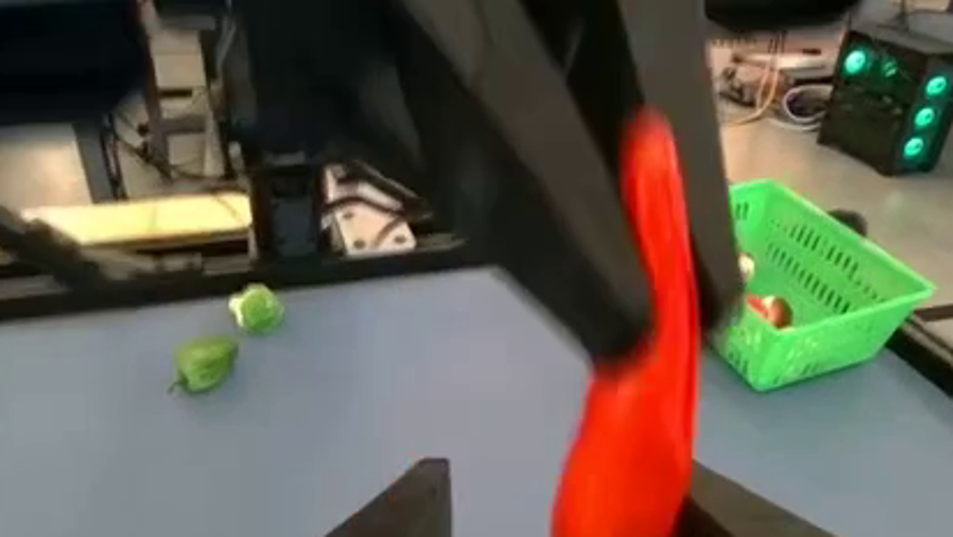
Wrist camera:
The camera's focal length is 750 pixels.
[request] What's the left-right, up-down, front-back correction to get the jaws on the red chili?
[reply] The fingertips need to go 0.008 metres to the right, 0.027 metres up and 0.021 metres back.
